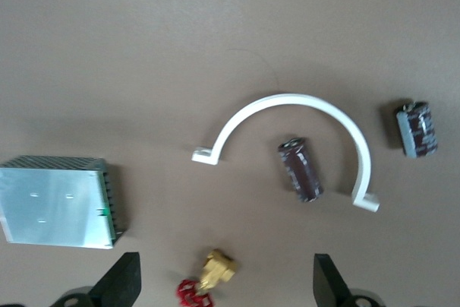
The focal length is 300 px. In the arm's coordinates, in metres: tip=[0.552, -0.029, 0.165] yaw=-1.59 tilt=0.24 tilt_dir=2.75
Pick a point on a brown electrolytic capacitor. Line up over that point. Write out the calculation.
Brown electrolytic capacitor: at (294, 154)
Where the gripper would land: (249, 166)
Offset right in the picture ≈ 0.047 m
Offset up in the picture ≈ 0.021 m
Picture right, in the arm's axes = (cos(yaw), sin(yaw)) = (cos(-1.59), sin(-1.59)) = (-0.019, -1.000)
Picture up, in the arm's axes = (-sin(yaw), cos(yaw)) = (1.000, -0.019)
Move = offset right × picture right + offset up × picture up = 0.047 × (-0.019, -1.000) + 0.021 × (1.000, -0.019) = (0.020, -0.047) m
Target = tip + move = (0.552, -0.029) + (0.020, -0.047) = (0.572, -0.076) m
Length of the move = √(0.020² + (-0.047)²) = 0.051 m
Already lined up (within 0.02 m)? 0.051 ≥ 0.02, so no
